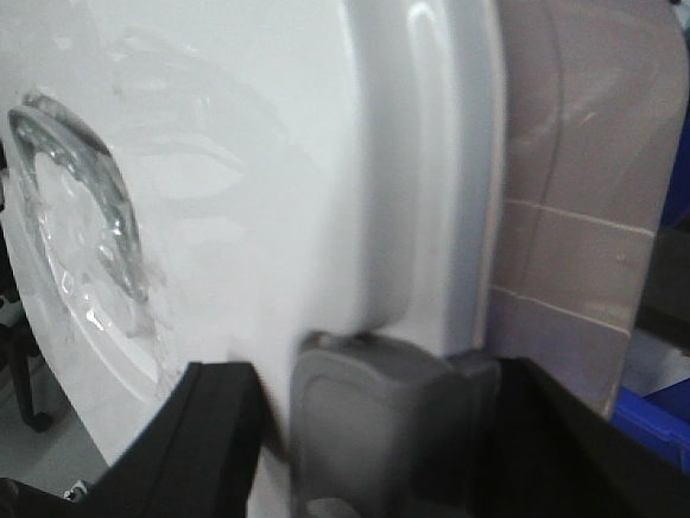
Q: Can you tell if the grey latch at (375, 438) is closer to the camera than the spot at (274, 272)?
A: Yep
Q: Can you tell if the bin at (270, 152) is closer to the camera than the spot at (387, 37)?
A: Nope
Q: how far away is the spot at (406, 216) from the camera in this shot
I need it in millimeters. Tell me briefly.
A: The estimated depth of the spot at (406, 216) from the camera is 85 mm.
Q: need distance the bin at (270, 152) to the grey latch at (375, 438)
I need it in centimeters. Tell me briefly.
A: The Euclidean distance from the bin at (270, 152) to the grey latch at (375, 438) measures 4.8 cm.
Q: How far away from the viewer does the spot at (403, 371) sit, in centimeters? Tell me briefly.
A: From the lens, the spot at (403, 371) is about 8.2 cm away.
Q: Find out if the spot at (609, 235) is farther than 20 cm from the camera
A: Nope
